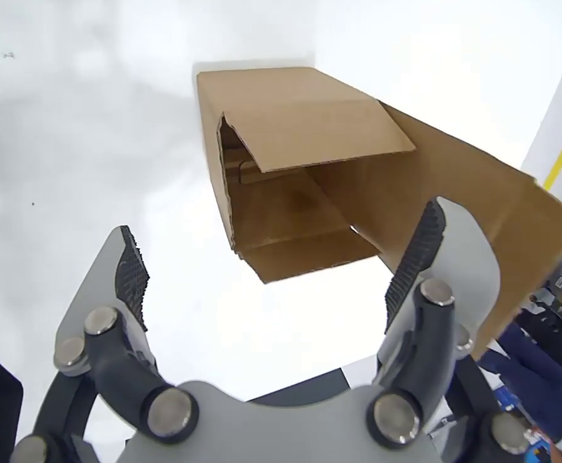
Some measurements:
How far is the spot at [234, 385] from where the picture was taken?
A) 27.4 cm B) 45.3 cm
B
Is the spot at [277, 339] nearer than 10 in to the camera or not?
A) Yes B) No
B
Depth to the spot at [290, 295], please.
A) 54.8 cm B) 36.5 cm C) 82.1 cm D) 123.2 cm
B
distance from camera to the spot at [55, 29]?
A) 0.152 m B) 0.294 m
A
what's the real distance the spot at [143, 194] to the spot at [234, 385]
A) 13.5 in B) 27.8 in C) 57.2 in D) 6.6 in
A
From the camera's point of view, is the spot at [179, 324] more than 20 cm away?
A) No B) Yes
B
